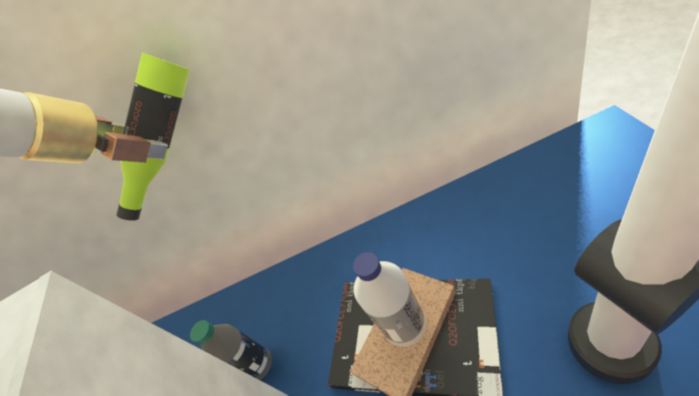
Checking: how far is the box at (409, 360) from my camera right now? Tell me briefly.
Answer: That's 50.6 cm.
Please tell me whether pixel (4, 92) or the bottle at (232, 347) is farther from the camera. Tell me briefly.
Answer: That would be the bottle at (232, 347).
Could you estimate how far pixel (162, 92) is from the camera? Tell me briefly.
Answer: Its depth is about 49.0 cm.
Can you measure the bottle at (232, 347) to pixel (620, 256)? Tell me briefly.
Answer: That's roughly 48.8 cm.
